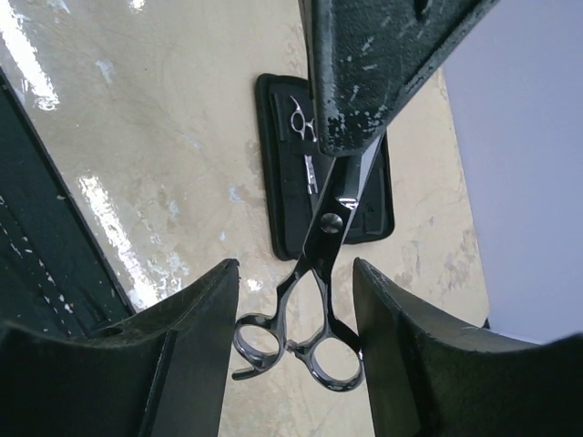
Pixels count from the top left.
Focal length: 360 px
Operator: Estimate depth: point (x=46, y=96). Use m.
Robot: around 0.274 metres
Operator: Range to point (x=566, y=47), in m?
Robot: around 0.576 metres
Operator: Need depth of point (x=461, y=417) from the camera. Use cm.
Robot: around 5.9 centimetres
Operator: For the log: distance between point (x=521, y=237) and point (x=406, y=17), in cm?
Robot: around 83.1 centimetres
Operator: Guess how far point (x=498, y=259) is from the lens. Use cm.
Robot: around 81.8 centimetres
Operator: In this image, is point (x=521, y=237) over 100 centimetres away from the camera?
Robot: no
